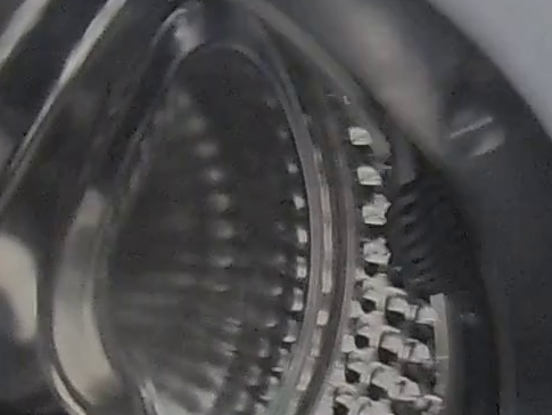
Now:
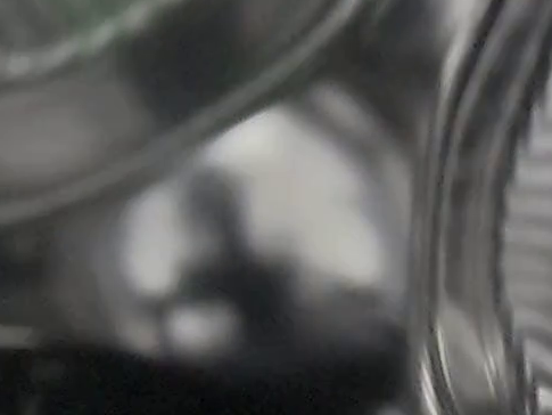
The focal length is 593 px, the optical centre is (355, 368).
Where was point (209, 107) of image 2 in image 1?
out of view
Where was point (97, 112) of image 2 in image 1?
out of view
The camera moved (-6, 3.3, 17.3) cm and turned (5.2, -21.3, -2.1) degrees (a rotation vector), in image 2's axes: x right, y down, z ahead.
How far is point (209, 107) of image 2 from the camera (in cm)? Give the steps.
Same point in image 1: out of view, so can't triangulate
Depth: about 13.8 cm
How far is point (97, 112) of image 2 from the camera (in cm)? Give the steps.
Same point in image 1: out of view, so can't triangulate
Depth: about 13.4 cm
